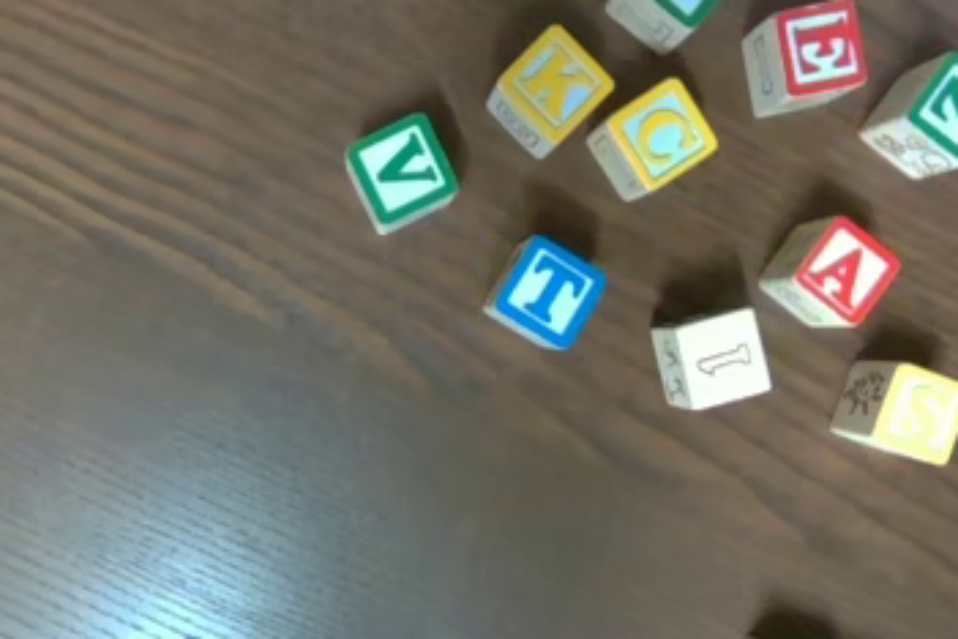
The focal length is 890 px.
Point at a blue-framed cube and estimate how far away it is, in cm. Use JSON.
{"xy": [547, 290], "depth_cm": 30.6}
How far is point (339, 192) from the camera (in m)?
0.33
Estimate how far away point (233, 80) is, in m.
0.33
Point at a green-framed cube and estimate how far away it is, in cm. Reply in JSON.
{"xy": [397, 162], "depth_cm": 30.2}
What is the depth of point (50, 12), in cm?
32.4
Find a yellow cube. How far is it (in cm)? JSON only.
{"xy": [650, 143], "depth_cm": 30.5}
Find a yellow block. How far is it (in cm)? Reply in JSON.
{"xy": [923, 408], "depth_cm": 31.3}
